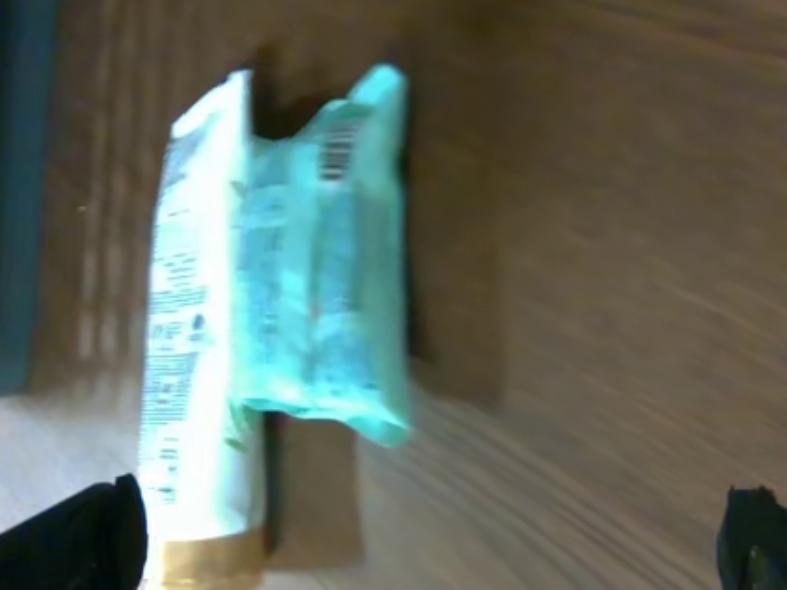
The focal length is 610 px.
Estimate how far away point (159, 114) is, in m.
0.319
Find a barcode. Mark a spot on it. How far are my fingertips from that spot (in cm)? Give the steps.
Where the fingertips would meet: pixel (415, 523), depth ≈ 9.5 cm
Barcode: pixel (341, 136), depth ≈ 21.4 cm
Forward = object depth − fingertip depth = 21.4 − 9.5 = 11.9 cm
Right of the fingertips ≈ -2.7 cm
Down from the fingertips ≈ -9.3 cm
Total distance = √(forward² + right² + down²) = √(11.9² + (-2.7)² + (-9.3)²) = 15.3 cm
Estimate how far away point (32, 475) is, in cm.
38.4
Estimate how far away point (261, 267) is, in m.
0.215
